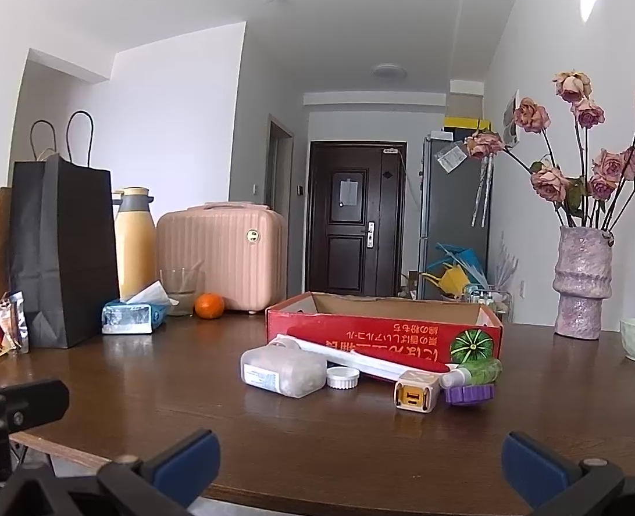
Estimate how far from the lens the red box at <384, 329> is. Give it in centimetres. 56.0 centimetres.
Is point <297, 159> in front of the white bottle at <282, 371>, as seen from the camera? Nope.
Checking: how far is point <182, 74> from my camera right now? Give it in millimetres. 3248 millimetres.
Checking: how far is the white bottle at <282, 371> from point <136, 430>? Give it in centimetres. 17.0 centimetres.
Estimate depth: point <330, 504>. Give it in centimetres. 25.3 centimetres.
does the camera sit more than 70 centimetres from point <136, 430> Nope.
